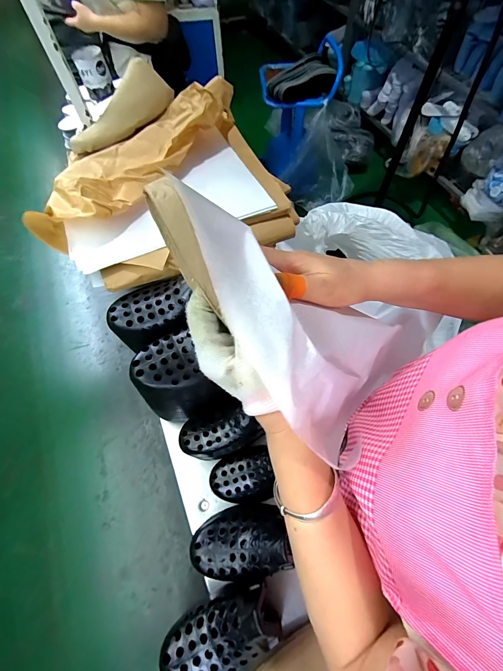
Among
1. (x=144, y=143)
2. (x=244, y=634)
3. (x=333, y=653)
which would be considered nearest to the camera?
(x=333, y=653)

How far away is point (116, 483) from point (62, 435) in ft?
0.52

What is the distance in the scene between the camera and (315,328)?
0.27 metres

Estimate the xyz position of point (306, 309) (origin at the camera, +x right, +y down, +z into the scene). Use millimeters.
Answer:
(48, -23, 268)

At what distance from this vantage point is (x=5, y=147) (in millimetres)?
1166

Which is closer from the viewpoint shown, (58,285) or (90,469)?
(90,469)

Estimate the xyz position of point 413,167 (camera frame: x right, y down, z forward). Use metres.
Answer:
(0.841, -0.871, 1.582)

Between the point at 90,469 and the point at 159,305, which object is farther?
the point at 90,469

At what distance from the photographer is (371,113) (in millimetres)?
1905

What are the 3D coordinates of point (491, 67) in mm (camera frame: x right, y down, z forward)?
(979, -1094, 1242)

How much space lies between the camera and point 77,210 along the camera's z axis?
0.47m

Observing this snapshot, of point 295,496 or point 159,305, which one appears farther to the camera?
point 159,305

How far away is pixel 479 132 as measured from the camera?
1480 mm

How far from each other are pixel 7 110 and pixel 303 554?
1629 millimetres

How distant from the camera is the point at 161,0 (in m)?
0.91

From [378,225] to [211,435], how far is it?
800mm

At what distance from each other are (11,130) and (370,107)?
6.303 feet

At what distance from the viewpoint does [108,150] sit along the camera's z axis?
0.54m

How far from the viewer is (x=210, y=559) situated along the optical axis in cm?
42.6

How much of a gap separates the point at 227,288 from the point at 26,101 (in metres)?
1.47

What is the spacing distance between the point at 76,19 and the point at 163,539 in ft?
4.94

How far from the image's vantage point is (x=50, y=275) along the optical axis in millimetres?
790

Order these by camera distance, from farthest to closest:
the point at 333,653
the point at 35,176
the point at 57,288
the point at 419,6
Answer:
the point at 419,6 → the point at 35,176 → the point at 57,288 → the point at 333,653
